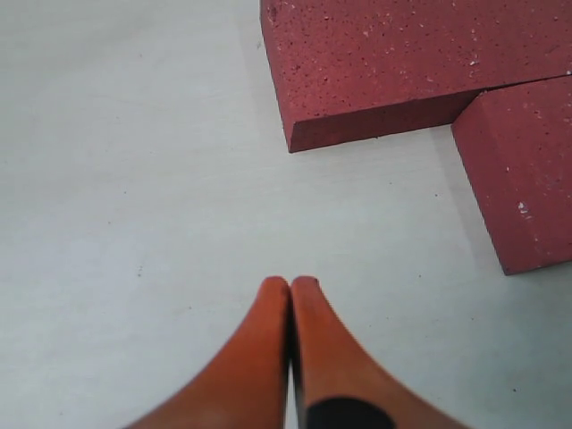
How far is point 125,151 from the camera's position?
0.329m

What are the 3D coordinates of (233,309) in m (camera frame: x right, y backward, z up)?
(-0.034, -0.296, -0.077)

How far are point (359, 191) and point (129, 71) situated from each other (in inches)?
8.03

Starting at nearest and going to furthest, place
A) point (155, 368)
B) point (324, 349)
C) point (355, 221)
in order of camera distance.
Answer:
point (324, 349)
point (155, 368)
point (355, 221)

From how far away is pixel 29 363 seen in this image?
0.279 m

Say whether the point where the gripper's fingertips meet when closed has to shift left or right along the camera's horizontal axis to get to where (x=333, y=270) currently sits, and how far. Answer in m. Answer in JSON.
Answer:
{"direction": "right", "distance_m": 0.033}

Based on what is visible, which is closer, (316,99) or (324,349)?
(324,349)

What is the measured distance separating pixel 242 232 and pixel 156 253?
0.199 ft

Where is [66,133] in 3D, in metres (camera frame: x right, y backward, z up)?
(-0.163, -0.331, 0.045)

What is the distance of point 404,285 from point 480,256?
6.0cm

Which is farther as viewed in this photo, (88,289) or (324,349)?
(88,289)

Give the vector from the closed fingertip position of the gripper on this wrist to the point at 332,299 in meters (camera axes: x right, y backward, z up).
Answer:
(0.031, -0.181, -0.040)

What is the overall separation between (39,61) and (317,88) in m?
0.224

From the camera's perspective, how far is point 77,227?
12.14 inches

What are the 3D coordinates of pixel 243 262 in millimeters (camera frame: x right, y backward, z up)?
(-29, -306, -47)

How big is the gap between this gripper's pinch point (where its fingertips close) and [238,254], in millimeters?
192

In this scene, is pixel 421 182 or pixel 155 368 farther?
pixel 421 182

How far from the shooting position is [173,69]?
1.161 feet

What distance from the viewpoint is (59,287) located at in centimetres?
29.5

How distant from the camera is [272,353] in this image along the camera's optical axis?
0.261 feet

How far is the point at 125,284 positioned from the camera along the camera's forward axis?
29.7 cm

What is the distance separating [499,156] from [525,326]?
0.117m

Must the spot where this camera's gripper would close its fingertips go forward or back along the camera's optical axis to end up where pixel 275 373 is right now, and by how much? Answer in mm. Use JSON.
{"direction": "back", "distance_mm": 46}

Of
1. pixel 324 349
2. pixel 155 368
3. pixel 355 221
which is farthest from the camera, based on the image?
pixel 355 221

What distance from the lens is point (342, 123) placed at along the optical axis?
30.8 centimetres

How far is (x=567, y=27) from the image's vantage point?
326 mm

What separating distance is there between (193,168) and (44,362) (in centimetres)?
15.8
